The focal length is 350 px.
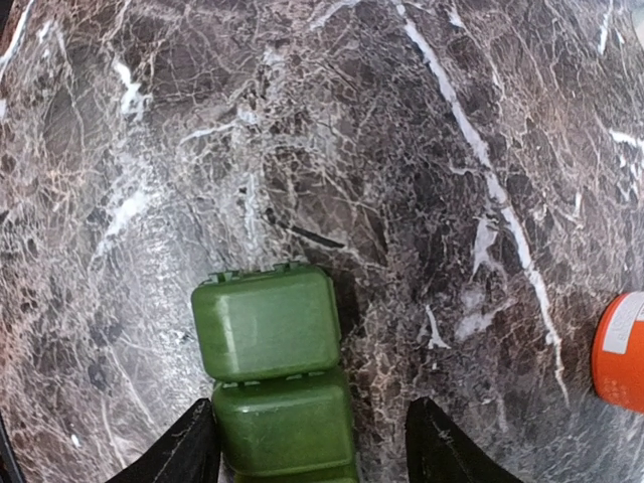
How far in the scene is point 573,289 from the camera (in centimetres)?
11.3

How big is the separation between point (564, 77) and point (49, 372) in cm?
25.3

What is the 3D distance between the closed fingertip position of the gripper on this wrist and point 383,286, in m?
0.05

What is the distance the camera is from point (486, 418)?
10.6 centimetres

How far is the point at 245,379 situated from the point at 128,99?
0.338 ft

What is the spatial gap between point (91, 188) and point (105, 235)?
1.8 cm

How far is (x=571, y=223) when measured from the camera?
115 mm

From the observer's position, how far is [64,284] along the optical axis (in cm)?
9.9

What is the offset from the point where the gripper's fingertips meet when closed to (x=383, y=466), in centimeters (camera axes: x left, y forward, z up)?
(-2.5, 0.9, -2.7)

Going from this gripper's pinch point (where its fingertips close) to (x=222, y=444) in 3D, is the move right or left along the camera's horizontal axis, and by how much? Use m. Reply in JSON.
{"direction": "left", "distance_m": 0.025}

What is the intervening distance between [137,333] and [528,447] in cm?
15.8

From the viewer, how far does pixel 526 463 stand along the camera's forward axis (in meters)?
0.11

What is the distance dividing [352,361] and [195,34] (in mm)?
130

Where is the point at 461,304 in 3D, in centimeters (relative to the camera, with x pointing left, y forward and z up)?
(-5.1, 10.9, -2.1)

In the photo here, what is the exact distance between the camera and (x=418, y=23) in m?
0.12

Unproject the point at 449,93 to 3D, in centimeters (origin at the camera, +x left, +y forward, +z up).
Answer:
(-5.2, 11.5, 5.6)

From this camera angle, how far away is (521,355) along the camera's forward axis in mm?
109

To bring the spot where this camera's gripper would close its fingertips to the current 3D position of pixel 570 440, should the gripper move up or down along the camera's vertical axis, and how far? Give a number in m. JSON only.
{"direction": "down", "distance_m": 0.038}

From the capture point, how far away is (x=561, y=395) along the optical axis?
10.9cm

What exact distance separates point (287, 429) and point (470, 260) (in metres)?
0.08

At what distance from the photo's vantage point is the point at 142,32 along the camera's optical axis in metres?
0.11

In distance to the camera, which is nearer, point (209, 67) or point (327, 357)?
point (327, 357)

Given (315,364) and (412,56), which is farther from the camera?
(412,56)

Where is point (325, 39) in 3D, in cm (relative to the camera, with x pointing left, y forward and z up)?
(-0.5, 11.3, 7.5)

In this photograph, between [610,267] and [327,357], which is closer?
[327,357]
